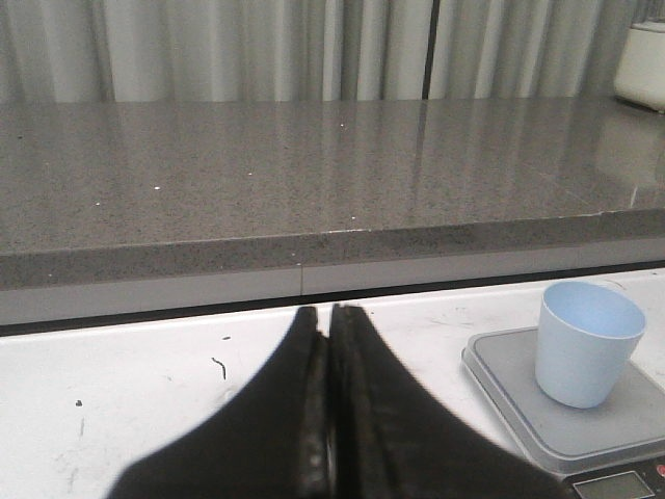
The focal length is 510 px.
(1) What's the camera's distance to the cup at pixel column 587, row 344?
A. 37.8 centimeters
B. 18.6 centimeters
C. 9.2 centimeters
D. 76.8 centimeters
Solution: A
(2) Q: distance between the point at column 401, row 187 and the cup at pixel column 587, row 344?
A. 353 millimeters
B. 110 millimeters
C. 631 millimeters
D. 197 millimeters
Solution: A
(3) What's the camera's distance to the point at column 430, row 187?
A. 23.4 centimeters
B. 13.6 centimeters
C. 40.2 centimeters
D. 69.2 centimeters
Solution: D
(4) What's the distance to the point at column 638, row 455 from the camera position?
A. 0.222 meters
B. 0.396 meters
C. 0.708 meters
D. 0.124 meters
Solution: B
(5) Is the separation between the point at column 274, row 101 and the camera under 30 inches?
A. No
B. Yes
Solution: A
